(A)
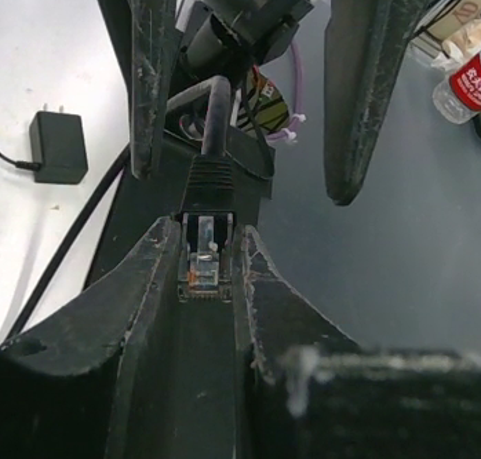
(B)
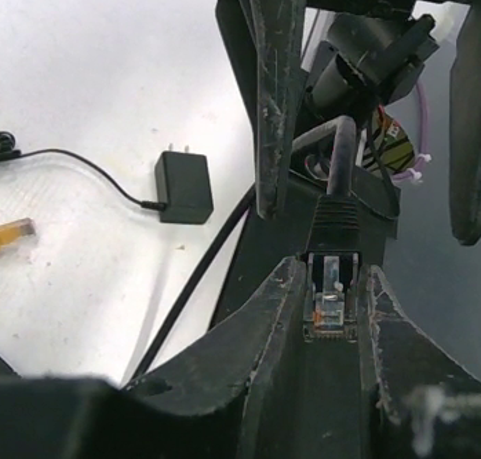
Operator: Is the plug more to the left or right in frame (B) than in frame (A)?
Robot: right
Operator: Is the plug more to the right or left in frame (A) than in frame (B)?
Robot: left
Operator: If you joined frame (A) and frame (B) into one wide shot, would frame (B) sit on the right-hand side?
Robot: no
